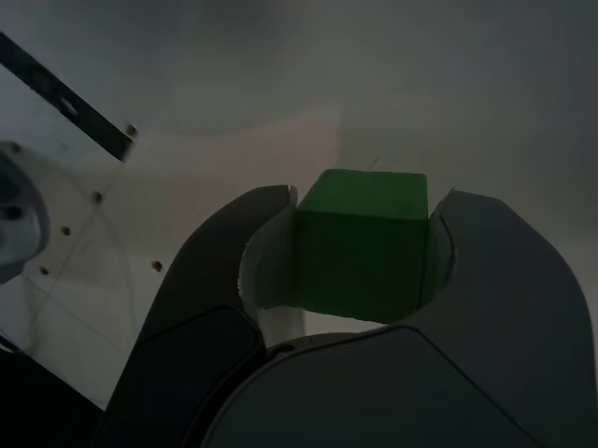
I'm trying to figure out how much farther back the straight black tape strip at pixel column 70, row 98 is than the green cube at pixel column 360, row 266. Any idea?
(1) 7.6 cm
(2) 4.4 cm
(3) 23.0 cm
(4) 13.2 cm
4
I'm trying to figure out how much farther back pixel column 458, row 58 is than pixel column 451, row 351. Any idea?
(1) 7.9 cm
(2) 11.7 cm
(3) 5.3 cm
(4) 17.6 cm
2
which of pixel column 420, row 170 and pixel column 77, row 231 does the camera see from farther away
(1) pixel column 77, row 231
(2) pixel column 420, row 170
1
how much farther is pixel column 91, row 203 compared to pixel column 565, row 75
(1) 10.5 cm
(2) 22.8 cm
1
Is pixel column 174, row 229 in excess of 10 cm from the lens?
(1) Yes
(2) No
1
